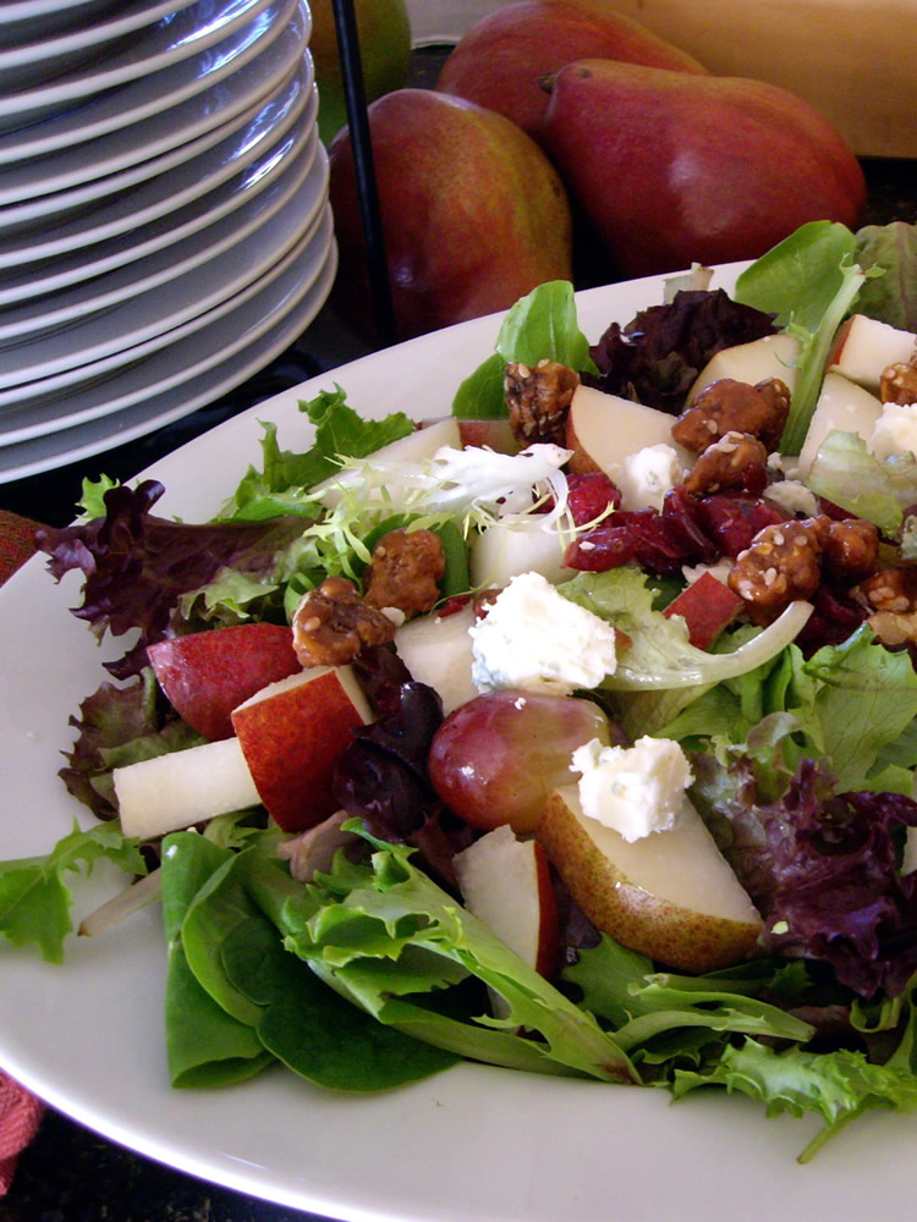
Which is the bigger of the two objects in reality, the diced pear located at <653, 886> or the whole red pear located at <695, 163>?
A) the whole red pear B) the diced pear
A
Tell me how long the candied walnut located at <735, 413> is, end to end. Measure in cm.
2.6 cm
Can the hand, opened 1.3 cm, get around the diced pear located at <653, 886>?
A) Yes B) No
B
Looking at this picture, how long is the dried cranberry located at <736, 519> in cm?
1.7 cm
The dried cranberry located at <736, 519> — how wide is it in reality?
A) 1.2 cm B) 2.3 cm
A
